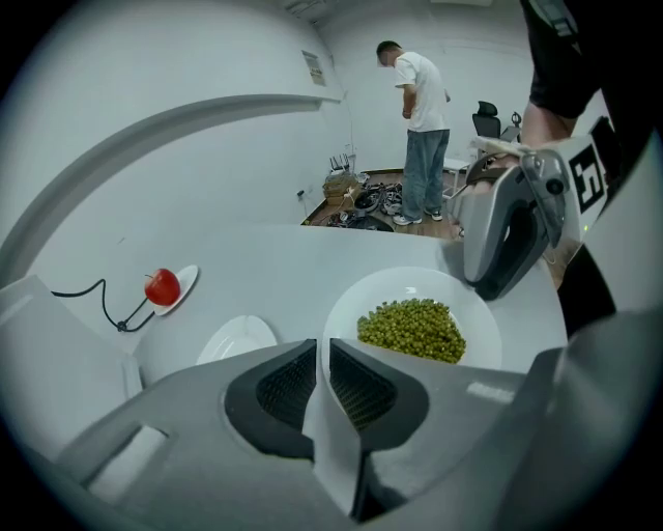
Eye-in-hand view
Question: Find how much deeper pixel 233,160 is than pixel 326,399 in this image. (in centimetres) Answer in JSON.
Answer: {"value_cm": 91.5}

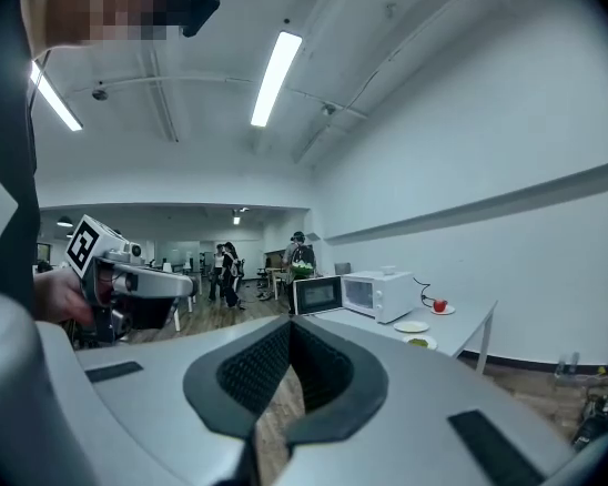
Question: Find how much deeper pixel 310,119 is than pixel 429,175 in this image. (in centimetres) Answer in JSON.
Answer: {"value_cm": 90.9}

